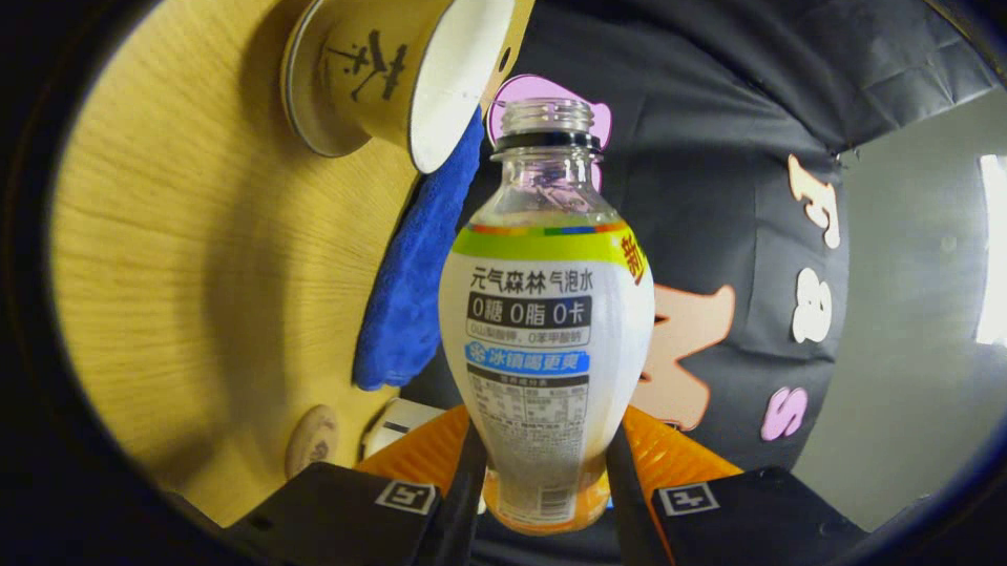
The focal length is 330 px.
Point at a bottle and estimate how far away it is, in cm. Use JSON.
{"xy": [546, 301], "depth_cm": 7.1}
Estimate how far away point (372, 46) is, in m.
0.06
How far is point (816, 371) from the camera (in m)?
0.80
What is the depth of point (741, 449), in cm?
66.7
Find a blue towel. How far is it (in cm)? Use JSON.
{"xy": [406, 268], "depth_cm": 27.5}
